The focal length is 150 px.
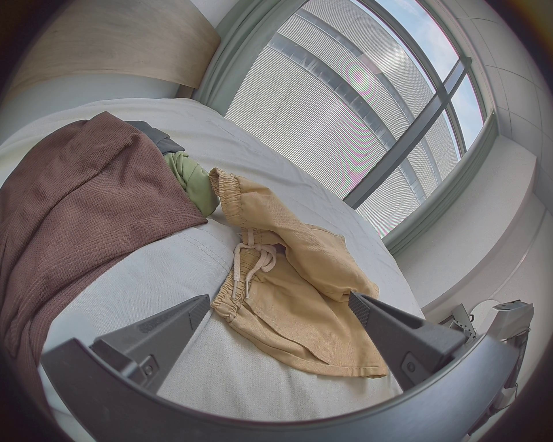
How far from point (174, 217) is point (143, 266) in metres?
0.068

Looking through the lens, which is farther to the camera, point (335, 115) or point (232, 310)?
point (335, 115)

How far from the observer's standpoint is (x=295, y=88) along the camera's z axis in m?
0.847

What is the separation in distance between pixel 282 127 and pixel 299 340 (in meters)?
1.221

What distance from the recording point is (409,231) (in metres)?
1.405

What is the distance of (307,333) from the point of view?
173mm

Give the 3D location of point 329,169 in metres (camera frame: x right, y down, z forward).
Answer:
(0.470, -0.460, 1.245)

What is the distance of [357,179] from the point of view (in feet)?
4.295

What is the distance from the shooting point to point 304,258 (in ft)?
0.598

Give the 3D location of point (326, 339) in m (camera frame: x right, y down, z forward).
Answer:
(0.074, 0.177, 0.180)

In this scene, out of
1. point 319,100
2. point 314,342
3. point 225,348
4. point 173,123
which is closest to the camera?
point 225,348

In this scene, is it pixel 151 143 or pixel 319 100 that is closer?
pixel 151 143

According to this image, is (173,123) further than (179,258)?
Yes

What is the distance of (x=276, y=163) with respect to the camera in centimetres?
70.8

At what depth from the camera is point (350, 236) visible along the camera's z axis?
24.33 inches

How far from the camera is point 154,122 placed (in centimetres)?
29.4

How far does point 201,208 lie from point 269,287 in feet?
0.467

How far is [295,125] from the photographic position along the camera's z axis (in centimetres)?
101.2

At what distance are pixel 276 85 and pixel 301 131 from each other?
39.2cm

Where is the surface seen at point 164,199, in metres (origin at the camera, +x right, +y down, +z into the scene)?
(-0.136, -0.027, 0.155)

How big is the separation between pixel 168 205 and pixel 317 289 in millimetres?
239

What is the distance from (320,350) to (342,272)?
0.393 feet

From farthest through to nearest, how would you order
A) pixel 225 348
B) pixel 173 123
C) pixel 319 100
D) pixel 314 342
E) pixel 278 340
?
1. pixel 319 100
2. pixel 173 123
3. pixel 314 342
4. pixel 278 340
5. pixel 225 348
